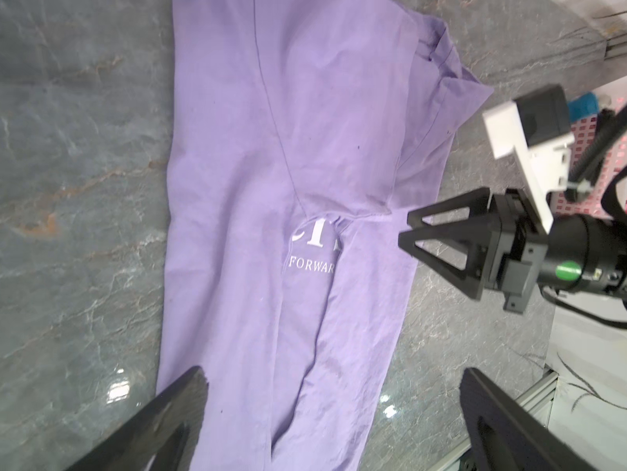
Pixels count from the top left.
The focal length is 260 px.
The spot at [77, 126] appears at a camera distance of 6.8 inches.
The distance of the spot at [365, 105] from the spot at [537, 94] is about 5.5 inches.
Relative to the camera, the spot at [103, 404] sits at a depth of 8.2 inches.
The spot at [393, 329] and the spot at [103, 404] are 11.4 inches apart.
